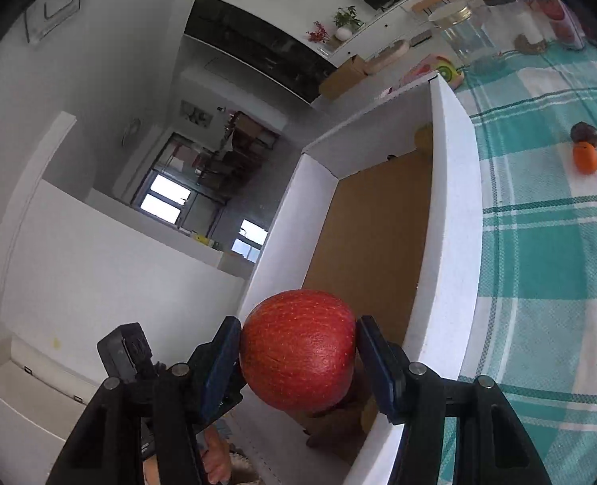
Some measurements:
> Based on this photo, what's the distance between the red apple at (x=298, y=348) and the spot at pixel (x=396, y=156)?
0.36 m
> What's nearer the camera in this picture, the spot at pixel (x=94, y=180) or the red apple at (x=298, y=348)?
the red apple at (x=298, y=348)
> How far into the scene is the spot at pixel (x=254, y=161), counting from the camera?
Looks like 4.19 m.
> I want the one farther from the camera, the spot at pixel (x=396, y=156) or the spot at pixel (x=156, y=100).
The spot at pixel (x=156, y=100) is farther.
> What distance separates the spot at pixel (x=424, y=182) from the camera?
Maybe 0.29 m.
